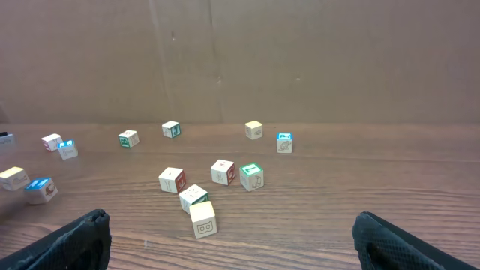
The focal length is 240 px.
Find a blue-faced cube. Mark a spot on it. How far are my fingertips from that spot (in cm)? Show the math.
Where the fingertips would meet: pixel (237, 223), depth ≈ 9.5 cm
Blue-faced cube: pixel (40, 190), depth ≈ 39.2 cm
Ahead = object depth - fingertip depth = 39.2 - 9.5 = 29.7 cm
Right of the fingertips ≈ -32.0 cm
Down from the fingertips ≈ 5.8 cm
Distance = sqrt(ahead^2 + right^2 + down^2) = sqrt(29.7^2 + (-32.0)^2 + 5.8^2) = 44.0 cm
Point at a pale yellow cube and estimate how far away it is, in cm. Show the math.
Position in the image: (202, 213)
Opposite edges: (199, 203), (207, 235)
Span in the image = sqrt((207 - 199)^2 + (235 - 203)^2) = 33 px
Actual span ≈ 4.2 cm
Distance = focal length * actual span / span in the image = 240 * 4.2 / 33 = 30.5 cm
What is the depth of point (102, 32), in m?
0.610
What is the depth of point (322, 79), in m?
0.560
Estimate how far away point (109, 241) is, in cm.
9.5
